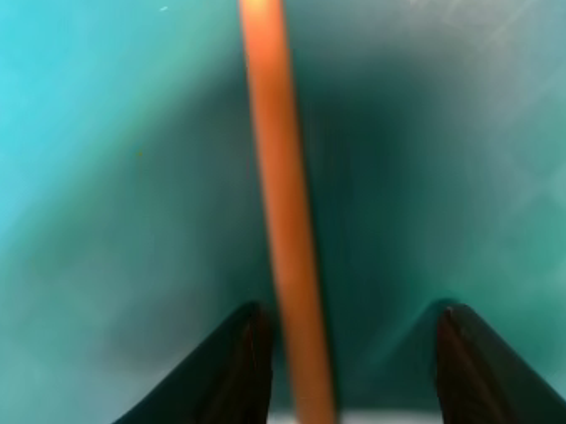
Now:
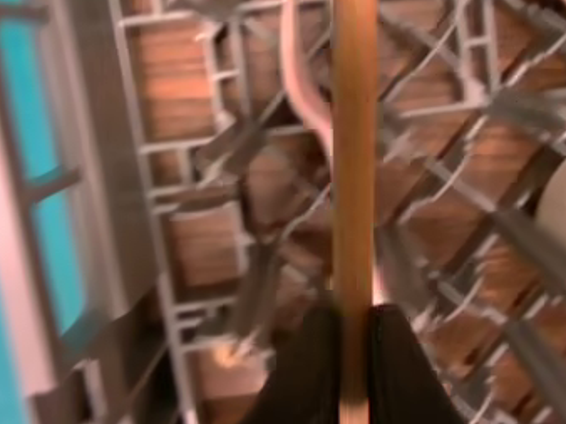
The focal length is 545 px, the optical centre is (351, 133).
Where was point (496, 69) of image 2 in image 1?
out of view
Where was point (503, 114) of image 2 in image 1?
out of view
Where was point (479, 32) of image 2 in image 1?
out of view
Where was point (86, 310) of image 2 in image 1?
out of view
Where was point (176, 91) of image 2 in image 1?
out of view
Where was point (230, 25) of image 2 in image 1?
out of view
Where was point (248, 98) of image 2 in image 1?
out of view
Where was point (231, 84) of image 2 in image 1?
out of view
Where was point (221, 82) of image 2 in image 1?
out of view
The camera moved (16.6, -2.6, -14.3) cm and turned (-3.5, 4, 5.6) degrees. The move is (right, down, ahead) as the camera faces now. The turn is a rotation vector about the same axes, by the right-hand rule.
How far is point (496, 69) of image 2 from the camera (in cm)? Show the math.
Same point in image 1: out of view, so can't triangulate
Depth ~ 22.5 cm
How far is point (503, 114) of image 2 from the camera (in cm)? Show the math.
Same point in image 1: out of view, so can't triangulate
Depth ~ 20.5 cm
